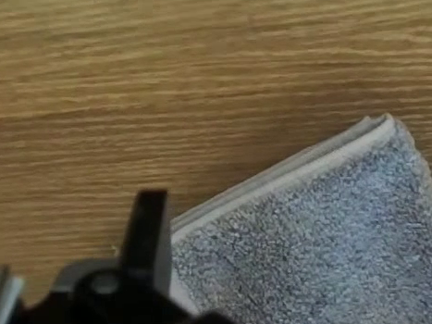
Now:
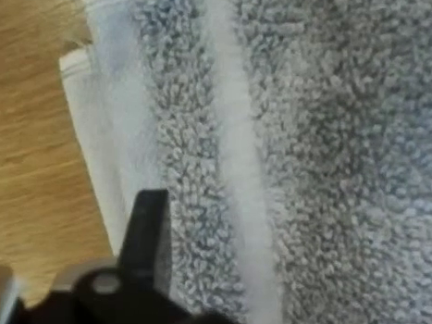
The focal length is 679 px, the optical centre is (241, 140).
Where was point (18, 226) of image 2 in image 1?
out of view
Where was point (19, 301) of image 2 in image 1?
on the gripper
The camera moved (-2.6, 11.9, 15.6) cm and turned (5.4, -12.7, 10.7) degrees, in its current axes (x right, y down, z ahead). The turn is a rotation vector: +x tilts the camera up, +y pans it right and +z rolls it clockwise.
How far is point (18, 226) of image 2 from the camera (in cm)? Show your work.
Same point in image 1: out of view, so can't triangulate
Depth by eye ≈ 22.8 cm
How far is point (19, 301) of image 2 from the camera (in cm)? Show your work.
Same point in image 1: it moves with the camera, so can't triangulate
Depth by eye ≈ 11.1 cm
